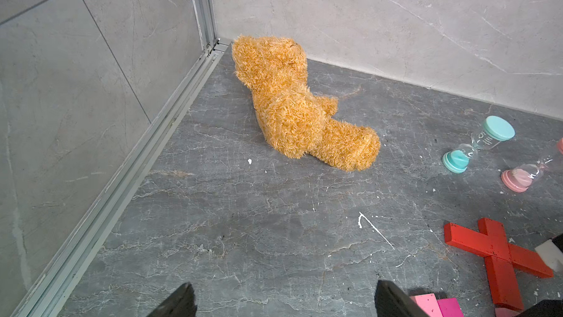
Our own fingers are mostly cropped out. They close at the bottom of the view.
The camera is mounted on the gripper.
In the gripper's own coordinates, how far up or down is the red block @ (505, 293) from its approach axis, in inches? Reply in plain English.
The up/down move of the end effector in its own frame that lines it up with the red block @ (505, 293) is 6.6 in down.
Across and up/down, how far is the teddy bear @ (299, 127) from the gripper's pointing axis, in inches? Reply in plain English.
It's 0.5 in right and 1.4 in up in the gripper's frame.
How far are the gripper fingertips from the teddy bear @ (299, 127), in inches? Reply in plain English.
I'd put it at 6.3 in.
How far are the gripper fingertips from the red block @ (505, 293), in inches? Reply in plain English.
I'd put it at 14.2 in.
